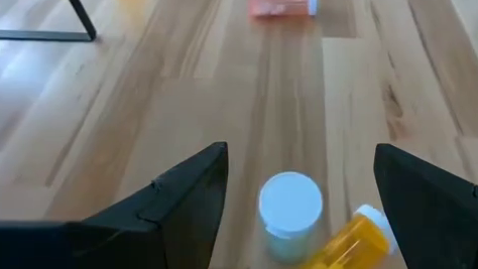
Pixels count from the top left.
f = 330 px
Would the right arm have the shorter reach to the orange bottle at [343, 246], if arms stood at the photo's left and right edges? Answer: yes
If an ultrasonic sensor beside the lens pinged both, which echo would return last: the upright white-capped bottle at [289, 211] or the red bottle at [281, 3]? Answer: the red bottle
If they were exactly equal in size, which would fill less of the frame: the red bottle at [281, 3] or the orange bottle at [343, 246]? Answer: the red bottle
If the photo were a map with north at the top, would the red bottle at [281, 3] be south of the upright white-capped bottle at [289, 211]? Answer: no
